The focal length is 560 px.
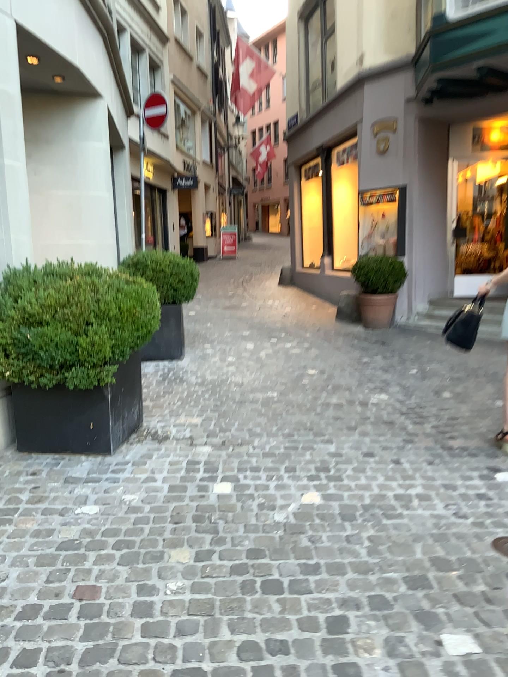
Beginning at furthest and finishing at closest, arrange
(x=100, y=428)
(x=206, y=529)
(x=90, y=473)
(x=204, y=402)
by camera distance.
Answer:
1. (x=204, y=402)
2. (x=100, y=428)
3. (x=90, y=473)
4. (x=206, y=529)

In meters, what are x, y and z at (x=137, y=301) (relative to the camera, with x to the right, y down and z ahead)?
(-0.69, -0.18, 3.35)

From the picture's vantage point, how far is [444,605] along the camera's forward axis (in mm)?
1984

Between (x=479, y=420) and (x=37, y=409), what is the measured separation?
9.82 feet

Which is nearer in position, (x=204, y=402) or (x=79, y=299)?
(x=79, y=299)

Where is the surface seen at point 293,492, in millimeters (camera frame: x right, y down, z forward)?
(208, 822, 2867)

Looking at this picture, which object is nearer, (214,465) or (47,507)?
(47,507)

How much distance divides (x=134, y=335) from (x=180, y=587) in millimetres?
1592

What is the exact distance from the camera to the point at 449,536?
8.01ft

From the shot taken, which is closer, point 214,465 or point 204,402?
point 214,465

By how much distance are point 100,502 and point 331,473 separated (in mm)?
1230

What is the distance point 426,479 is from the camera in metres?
3.04

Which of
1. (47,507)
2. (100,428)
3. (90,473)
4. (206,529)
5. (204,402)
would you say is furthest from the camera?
(204,402)

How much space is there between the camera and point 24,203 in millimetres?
3678

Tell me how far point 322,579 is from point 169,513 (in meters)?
0.83

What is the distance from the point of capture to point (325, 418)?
4055mm

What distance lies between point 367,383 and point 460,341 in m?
1.63

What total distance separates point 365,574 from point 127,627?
2.98 feet

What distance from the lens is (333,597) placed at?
2.03 meters

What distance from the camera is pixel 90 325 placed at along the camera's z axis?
10.3 ft

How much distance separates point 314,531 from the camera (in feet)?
8.16

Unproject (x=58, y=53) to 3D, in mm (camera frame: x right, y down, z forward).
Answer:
(-1501, -2146, 4328)

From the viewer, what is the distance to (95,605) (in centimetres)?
199
